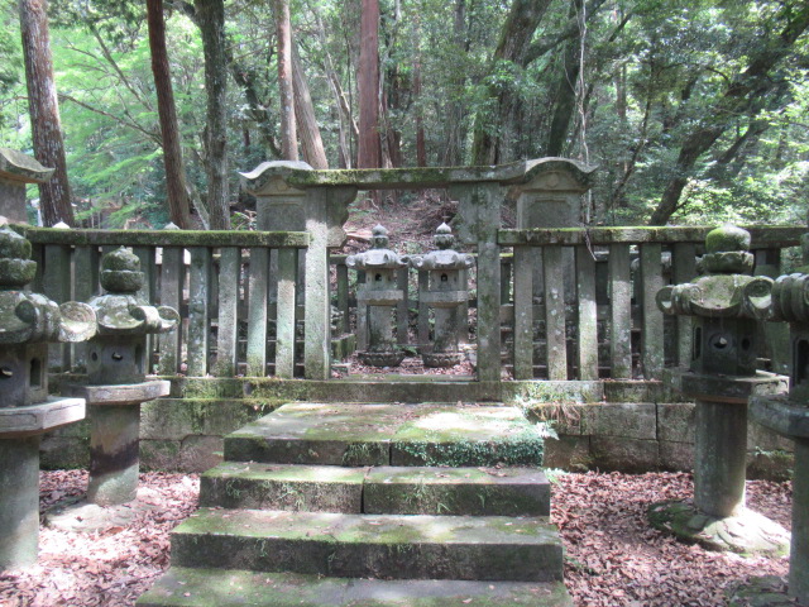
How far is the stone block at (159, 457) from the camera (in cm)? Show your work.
Opposite edges: (139, 453), (178, 453)
Physical size: about 37.1 cm
Apparent size = 178 - 139 = 39 px
Focal length: about 560 px
Distance = focal length * physical size / apparent size = 560 * 37.1 / 39 = 532.7 cm
